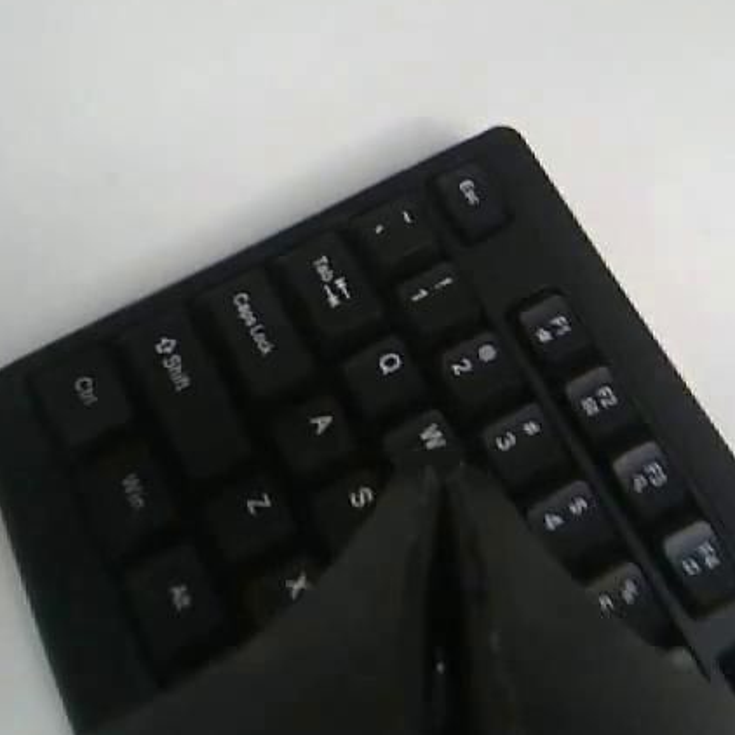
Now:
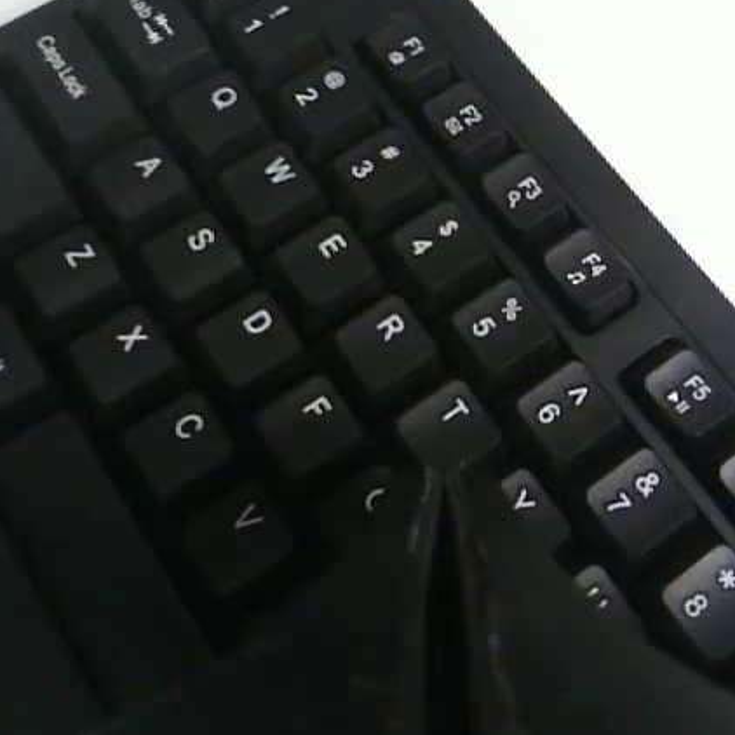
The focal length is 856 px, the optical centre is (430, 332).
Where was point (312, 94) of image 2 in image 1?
[466, 365]
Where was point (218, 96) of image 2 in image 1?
[385, 361]
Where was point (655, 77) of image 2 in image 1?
out of view
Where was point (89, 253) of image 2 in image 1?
[266, 502]
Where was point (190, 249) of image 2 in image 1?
[352, 509]
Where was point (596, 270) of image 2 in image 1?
[713, 567]
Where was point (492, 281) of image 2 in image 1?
[615, 563]
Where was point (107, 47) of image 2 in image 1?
[291, 303]
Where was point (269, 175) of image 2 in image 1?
[424, 442]
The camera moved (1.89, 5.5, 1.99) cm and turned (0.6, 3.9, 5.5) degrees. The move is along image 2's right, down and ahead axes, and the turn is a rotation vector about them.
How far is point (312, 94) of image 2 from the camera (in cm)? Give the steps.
Match in image 1: (466, 365)
Lens distortion: small
Without the rotation = (466, 365) rotated by (-0.6, -3.9, -5.5) degrees = (411, 373)
Shift in y = 373 − 94 = 279 px
Pixels from centre = 373 − 332 = 41 px
Depth = (focal length × move down − pixels from centre × move ahead) ÷ shift = (856 × 5.5 − 41 × 1.99) ÷ 279 = (4708 − 81.59) ÷ 279 = 4626.41 ÷ 279 = 16.6 cm
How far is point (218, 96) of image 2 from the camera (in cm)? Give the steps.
Match in image 1: (385, 361)
Lens distortion: small
Without the rotation = (385, 361) rotated by (-0.6, -3.9, -5.5) degrees = (330, 377)
Shift in y = 377 − 96 = 281 px
Pixels from centre = 377 − 332 = 45 px
Depth = (focal length × move down − pixels from centre × move ahead) ÷ shift = (856 × 5.5 − 45 × 1.99) ÷ 281 = (4708 − 89.55) ÷ 281 = 4618.45 ÷ 281 = 16.4 cm
